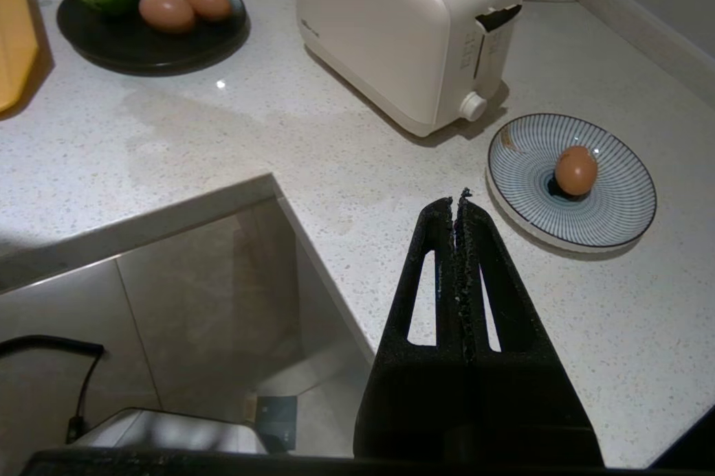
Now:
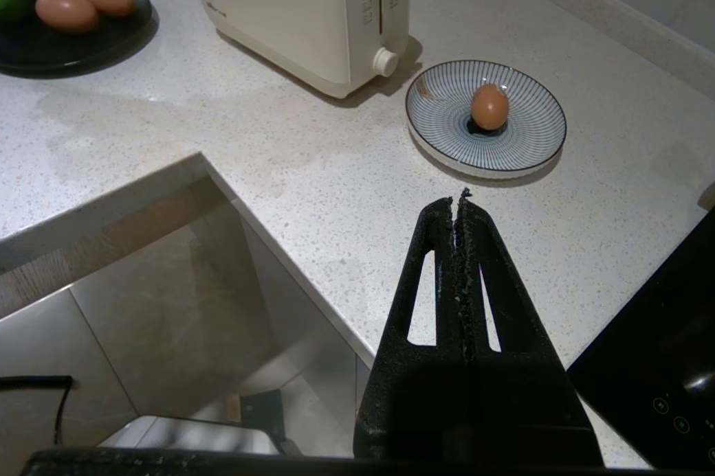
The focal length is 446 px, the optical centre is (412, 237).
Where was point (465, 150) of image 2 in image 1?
[542, 212]
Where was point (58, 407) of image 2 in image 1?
[85, 374]
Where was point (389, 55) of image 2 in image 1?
[479, 100]
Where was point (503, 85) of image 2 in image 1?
[593, 148]
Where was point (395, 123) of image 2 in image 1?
[472, 171]
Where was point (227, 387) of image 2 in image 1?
[247, 385]
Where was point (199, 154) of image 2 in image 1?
[270, 175]
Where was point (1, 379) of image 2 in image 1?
[40, 336]
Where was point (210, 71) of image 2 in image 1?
[292, 88]
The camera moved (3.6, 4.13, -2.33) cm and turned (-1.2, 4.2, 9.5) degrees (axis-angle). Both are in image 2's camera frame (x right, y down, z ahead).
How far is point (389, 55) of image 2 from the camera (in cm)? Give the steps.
In image 1: (479, 100)
Lens distortion: small
Without the rotation = (479, 100) rotated by (1.2, -4.2, -9.5) degrees = (422, 84)
Parallax in x = 422 - 389 = 33 px
Pixels from centre = 422 - 412 = 10 px
Depth = (focal length * move right - pixels from centre * move ahead) / parallax = (446 * 3.6 - 10 * (-2.33)) / 33 = (1605.6 - (-23.3)) / 33 = 1628.9 / 33 = 49.4 cm
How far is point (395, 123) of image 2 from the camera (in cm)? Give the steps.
In image 1: (472, 171)
Lens distortion: small
Without the rotation = (472, 171) rotated by (1.2, -4.2, -9.5) degrees = (427, 156)
Parallax in y = 156 - 123 = 33 px
Pixels from centre = 156 - 237 = -81 px
Depth = (focal length * move down - pixels from centre * move ahead) / parallax = (446 * 4.13 - (-81) * (-2.33)) / 33 = (1841.98 - 188.73) / 33 = 1653.25 / 33 = 50.1 cm
